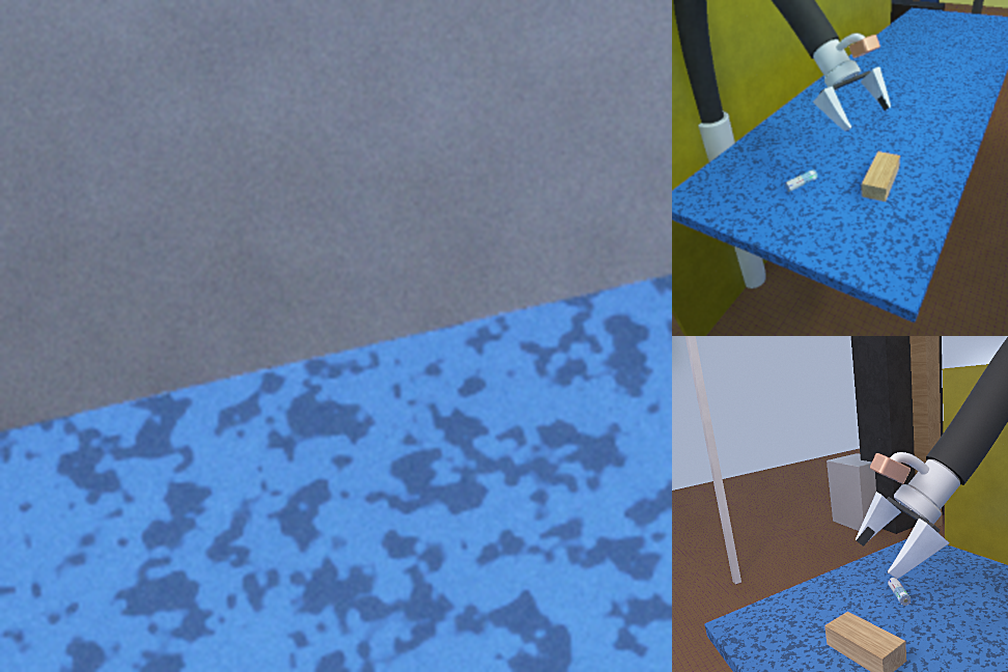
If I'm looking through this camera, how far away is point (298, 645)?
About 293 mm

What is the depth value of point (641, 562)?
About 293 mm

Estimate depth: point (645, 427).
About 312 mm

If you stretched a string from point (235, 360) straight to point (645, 427), how long would it be?
About 596 mm

distance from camera to point (235, 360)?
About 897 mm

